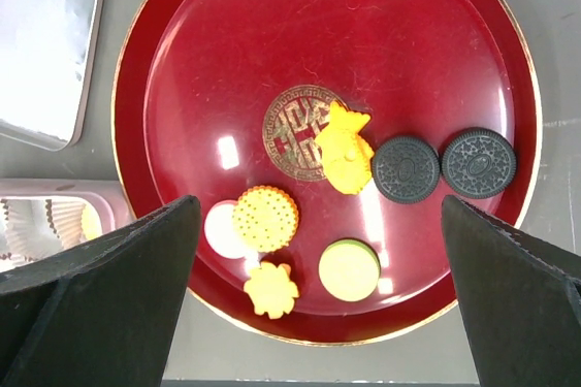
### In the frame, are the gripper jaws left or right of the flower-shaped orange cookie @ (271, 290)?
Right.

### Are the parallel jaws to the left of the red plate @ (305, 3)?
Nope.

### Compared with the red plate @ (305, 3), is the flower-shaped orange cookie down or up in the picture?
Down.

